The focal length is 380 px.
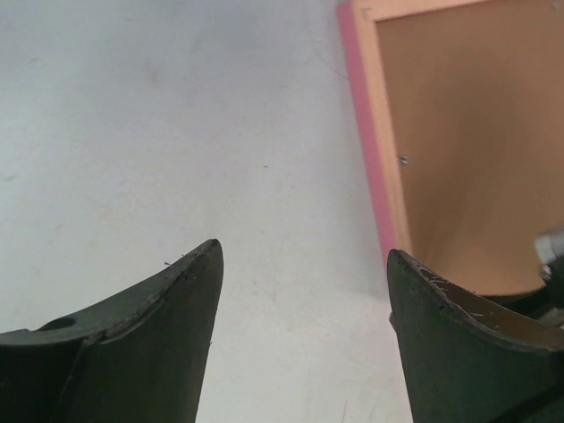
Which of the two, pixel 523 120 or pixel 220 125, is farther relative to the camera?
pixel 523 120

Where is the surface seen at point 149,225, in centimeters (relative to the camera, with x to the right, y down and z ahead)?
(-7.9, 0.9, 23.7)

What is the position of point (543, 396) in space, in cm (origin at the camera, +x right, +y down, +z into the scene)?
(3.8, 2.7, 5.3)

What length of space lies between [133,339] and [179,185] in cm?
17.1

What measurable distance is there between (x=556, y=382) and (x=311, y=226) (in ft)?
0.763

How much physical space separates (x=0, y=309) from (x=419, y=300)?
0.730 feet

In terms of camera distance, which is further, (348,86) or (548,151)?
(548,151)

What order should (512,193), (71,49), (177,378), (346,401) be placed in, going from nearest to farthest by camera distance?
(177,378) < (71,49) < (346,401) < (512,193)

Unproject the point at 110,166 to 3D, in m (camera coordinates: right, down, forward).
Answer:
(-0.096, -0.025, 0.223)

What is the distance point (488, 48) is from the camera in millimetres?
315

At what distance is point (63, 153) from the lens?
213 mm

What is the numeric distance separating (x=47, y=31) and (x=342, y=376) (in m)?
0.309

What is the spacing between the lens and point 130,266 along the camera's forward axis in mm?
238

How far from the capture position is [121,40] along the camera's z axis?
214 millimetres

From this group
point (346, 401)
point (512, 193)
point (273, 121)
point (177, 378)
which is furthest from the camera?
point (512, 193)

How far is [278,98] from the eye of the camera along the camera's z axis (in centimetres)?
25.3

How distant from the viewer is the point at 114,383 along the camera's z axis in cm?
6.9

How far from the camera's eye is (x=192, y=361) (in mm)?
113

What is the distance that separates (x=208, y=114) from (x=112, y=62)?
0.189ft

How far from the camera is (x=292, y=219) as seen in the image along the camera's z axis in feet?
0.899

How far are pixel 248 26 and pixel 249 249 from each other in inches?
5.62

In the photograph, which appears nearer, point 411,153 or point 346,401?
point 411,153

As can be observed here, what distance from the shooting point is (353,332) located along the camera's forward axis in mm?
315
